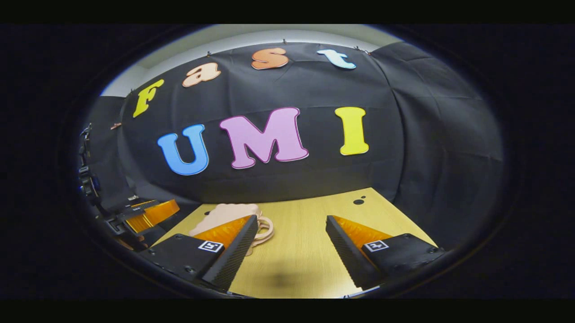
(1) In terms of depth, which comes first from the camera: pixel (310, 176) or pixel (314, 130)?
Solution: Pixel (314, 130)
(2) In three-dimensional space, how far apart are pixel (352, 120) and pixel (349, 176)?
Solution: 13.7 inches
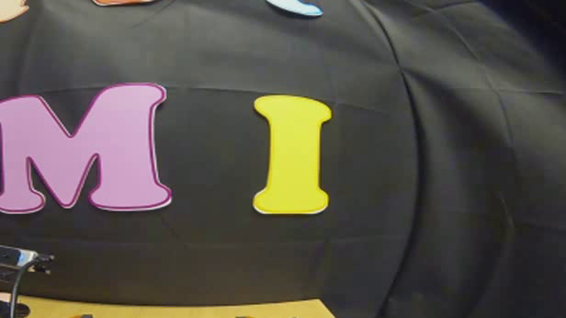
(3) In terms of depth, which comes first from the camera: pixel (76, 187) or pixel (316, 313)?
Solution: Pixel (76, 187)
(4) In three-dimensional space, how far apart are pixel (152, 296) and pixel (252, 149)?
Solution: 16.4 inches
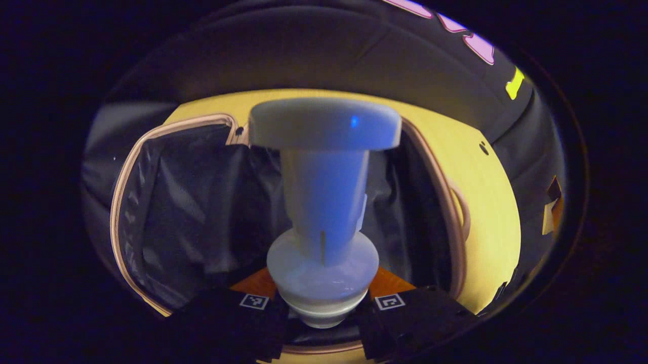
(5) In terms of depth, which comes first from the camera: pixel (404, 220) or pixel (417, 82)?
Solution: Pixel (404, 220)
(6) In three-dimensional space, how far apart are pixel (417, 82) and pixel (201, 125)?
Solution: 17.3 inches
